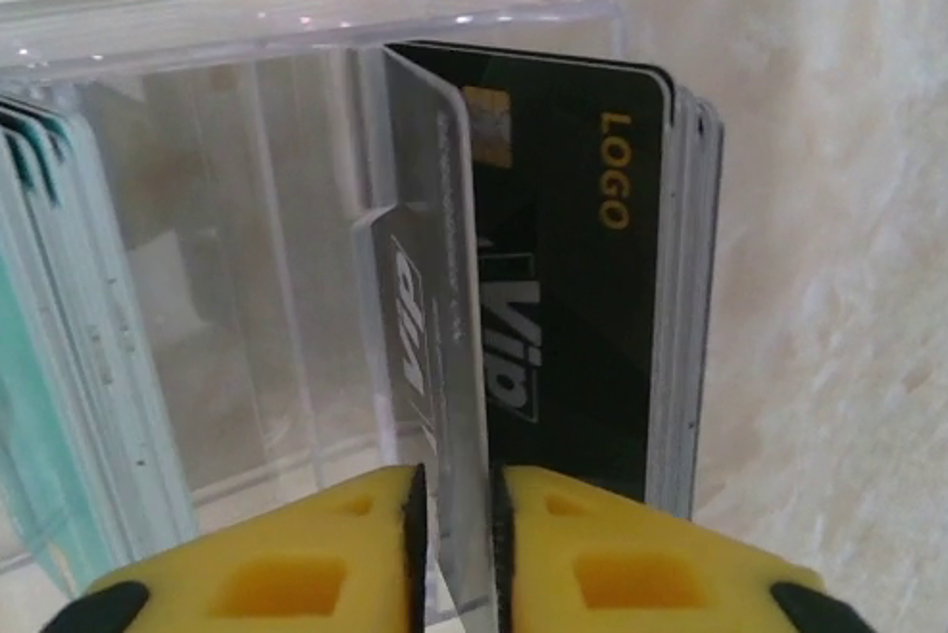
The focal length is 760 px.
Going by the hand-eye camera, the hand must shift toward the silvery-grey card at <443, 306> up.
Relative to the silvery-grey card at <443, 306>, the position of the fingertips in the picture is lower.
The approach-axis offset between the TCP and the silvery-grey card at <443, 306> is 1.0 inches.
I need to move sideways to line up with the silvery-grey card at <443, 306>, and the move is 0.1 inches to the left.
